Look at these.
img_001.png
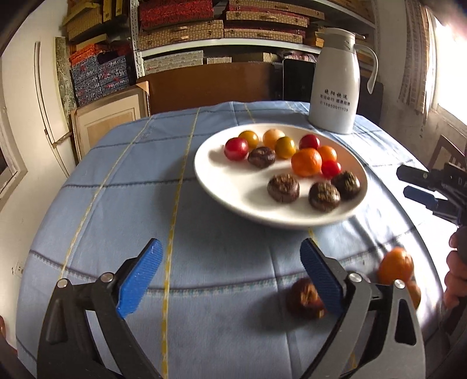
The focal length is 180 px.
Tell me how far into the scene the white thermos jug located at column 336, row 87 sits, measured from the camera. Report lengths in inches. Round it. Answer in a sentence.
The white thermos jug located at column 336, row 87 sits 13 inches from the camera.

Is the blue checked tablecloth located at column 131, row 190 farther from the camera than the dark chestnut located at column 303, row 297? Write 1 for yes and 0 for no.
1

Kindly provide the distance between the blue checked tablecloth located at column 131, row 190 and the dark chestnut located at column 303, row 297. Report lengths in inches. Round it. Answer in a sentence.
The blue checked tablecloth located at column 131, row 190 and the dark chestnut located at column 303, row 297 sit about 11 inches from each other.

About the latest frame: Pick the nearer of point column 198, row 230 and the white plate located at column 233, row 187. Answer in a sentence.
Of the white plate located at column 233, row 187 and point column 198, row 230, the one nearer the lens is point column 198, row 230.

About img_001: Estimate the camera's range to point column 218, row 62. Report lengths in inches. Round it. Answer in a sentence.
By my estimate, point column 218, row 62 is 37 inches from the camera.

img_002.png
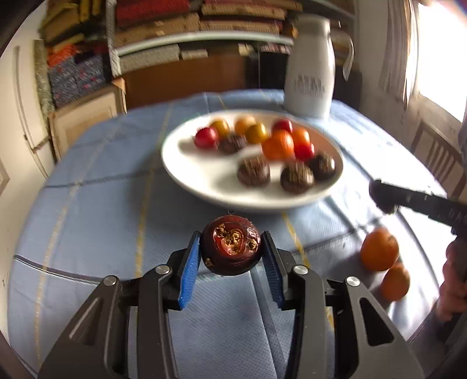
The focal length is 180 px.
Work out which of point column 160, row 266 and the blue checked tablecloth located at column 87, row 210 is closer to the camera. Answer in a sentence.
Of the two, point column 160, row 266 and the blue checked tablecloth located at column 87, row 210, the one nearest the camera is point column 160, row 266.

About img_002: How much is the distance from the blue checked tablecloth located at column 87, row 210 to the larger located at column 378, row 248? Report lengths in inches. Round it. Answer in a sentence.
In the real scene, the blue checked tablecloth located at column 87, row 210 and the larger located at column 378, row 248 are separated by 14 inches, point to point.

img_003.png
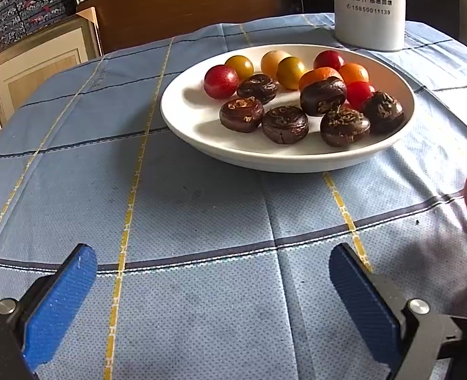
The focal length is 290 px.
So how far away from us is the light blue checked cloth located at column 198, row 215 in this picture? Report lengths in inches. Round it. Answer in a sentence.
The estimated depth of the light blue checked cloth located at column 198, row 215 from the camera is 8 inches.

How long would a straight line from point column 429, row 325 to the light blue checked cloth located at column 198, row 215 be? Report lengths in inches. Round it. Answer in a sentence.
Going straight from point column 429, row 325 to the light blue checked cloth located at column 198, row 215 covers 7 inches.

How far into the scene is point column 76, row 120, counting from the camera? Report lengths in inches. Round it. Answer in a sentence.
In camera coordinates, point column 76, row 120 has a depth of 14 inches.

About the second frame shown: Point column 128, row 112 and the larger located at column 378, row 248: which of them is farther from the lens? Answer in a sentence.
Of point column 128, row 112 and the larger located at column 378, row 248, the more remote from the camera is point column 128, row 112.

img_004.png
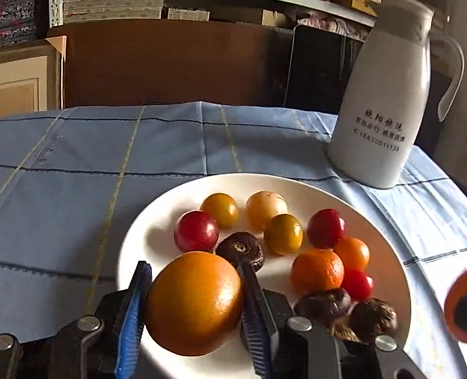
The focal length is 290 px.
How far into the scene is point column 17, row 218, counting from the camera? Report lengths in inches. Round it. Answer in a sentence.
From the viewpoint of this photo, point column 17, row 218 is 10 inches away.

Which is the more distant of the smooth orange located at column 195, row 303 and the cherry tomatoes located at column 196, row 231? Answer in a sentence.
Between the smooth orange located at column 195, row 303 and the cherry tomatoes located at column 196, row 231, the one lying at greater depth is the cherry tomatoes.

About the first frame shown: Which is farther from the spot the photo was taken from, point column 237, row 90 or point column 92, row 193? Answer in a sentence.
Depth comparison of point column 237, row 90 and point column 92, row 193: the farther is point column 237, row 90.

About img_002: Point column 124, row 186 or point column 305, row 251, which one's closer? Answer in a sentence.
Depth-wise, of point column 305, row 251 and point column 124, row 186, the nearer is point column 305, row 251.

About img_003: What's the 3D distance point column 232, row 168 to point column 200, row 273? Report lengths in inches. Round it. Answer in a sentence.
Point column 232, row 168 and point column 200, row 273 are 4 inches apart.

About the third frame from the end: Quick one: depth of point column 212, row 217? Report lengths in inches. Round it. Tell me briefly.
Point column 212, row 217 is at a depth of 8 inches.

